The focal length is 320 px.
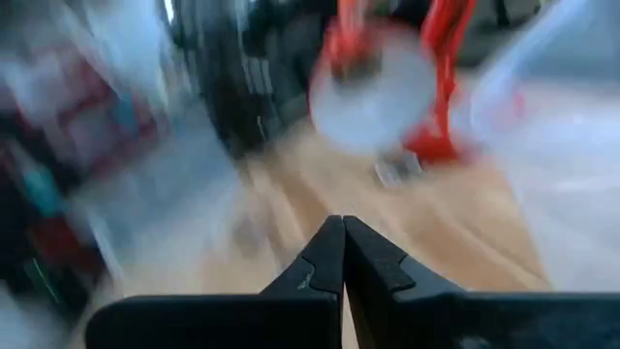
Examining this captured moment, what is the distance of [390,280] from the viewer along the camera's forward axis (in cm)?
6.3

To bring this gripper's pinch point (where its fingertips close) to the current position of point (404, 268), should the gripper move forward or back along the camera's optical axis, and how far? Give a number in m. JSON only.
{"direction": "back", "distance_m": 0.041}

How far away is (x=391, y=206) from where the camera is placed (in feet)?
1.255

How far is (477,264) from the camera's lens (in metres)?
0.257

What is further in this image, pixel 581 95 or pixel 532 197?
pixel 581 95

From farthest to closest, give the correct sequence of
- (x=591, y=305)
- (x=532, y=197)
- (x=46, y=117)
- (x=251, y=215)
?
(x=46, y=117) > (x=251, y=215) > (x=532, y=197) > (x=591, y=305)

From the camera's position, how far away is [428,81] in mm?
289

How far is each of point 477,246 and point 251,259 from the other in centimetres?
31.7

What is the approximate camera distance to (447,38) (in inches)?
14.55

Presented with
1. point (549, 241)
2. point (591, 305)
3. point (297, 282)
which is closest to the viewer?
point (591, 305)

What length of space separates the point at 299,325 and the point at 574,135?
380 millimetres

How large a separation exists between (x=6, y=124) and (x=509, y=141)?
8.417 ft

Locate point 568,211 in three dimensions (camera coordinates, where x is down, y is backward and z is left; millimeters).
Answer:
(29, -248, -202)

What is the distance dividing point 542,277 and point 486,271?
0.037m

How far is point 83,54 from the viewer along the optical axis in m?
1.861

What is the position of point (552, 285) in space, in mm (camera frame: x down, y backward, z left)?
(76, -213, -162)

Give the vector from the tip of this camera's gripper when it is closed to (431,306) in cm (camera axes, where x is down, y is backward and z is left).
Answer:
(0.0, 6.6, -0.6)

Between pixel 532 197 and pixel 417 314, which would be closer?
pixel 417 314

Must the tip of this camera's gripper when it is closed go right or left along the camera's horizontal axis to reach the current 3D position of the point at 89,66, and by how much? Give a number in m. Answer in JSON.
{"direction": "left", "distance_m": 1.374}

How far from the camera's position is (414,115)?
0.996 feet

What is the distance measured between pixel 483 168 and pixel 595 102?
13.0 centimetres

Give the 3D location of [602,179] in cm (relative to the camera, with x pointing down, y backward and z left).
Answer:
(0.4, -25.4, -23.4)

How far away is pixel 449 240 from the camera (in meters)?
0.292

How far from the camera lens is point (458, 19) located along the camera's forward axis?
367 millimetres

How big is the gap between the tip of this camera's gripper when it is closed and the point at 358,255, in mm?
30

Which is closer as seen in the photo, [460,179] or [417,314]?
[417,314]

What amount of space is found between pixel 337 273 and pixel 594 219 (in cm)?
26.4
